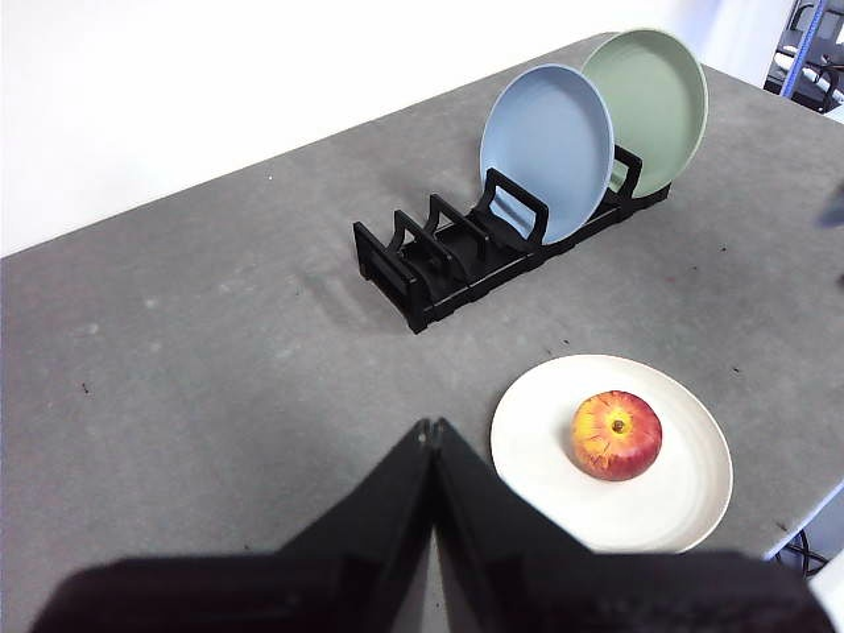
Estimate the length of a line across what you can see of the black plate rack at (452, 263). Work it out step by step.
Actual size ≈ 13.1 cm
Edges: (486, 176), (535, 267)
Apparent size = √((535 − 486)² + (267 − 176)²) = 103 px
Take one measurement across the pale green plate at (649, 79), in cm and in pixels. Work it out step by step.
Actual size ≈ 18.0 cm
Edges: (627, 32), (683, 167)
Apparent size = √((683 − 627)² + (167 − 32)²) = 146 px
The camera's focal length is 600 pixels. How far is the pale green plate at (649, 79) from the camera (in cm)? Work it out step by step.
Depth = focal length × actual size ÷ apparent size = 600 × 18.0 ÷ 146 = 74.0 cm
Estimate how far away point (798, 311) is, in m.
0.64
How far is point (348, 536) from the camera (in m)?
0.08
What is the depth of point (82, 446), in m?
0.56
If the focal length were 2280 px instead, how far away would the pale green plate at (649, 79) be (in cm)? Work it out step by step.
Depth = focal length × actual size ÷ apparent size = 2280 × 18.0 ÷ 146 = 281.1 cm
